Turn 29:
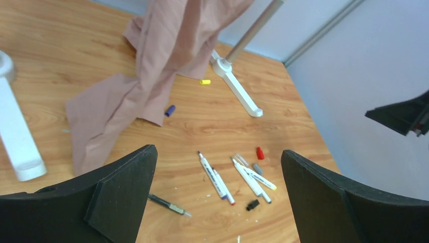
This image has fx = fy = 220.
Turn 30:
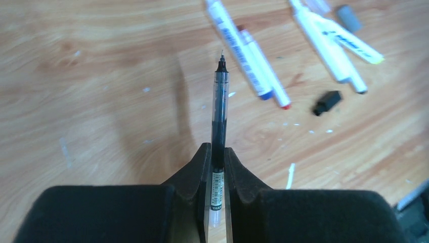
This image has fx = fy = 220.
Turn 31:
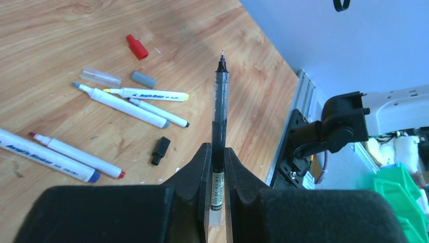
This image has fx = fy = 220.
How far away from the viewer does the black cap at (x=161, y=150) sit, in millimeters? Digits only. 252
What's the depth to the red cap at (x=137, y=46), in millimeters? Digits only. 288
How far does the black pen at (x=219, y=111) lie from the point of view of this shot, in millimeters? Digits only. 135
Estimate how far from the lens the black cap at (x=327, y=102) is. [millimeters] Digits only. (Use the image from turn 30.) 220
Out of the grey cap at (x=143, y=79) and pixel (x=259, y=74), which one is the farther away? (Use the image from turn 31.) pixel (x=259, y=74)
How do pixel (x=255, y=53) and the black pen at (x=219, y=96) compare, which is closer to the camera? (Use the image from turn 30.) black pen at (x=219, y=96)
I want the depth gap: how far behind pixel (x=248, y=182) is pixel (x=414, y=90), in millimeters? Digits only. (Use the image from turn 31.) 251
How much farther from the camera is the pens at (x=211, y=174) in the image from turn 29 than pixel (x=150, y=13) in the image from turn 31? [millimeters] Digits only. 109
